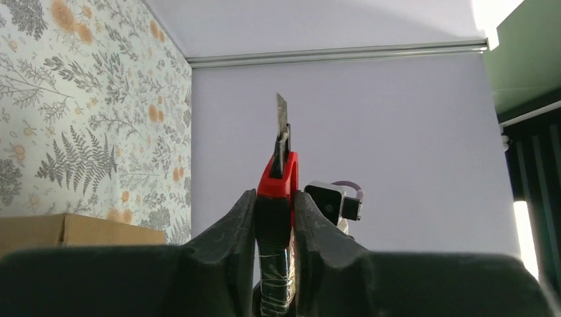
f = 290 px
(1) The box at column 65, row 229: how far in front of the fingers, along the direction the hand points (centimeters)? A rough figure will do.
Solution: 2 centimeters
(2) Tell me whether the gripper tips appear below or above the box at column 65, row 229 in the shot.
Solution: above
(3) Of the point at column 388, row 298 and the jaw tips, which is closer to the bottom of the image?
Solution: the point at column 388, row 298
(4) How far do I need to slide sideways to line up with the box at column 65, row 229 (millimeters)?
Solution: 172 millimeters left
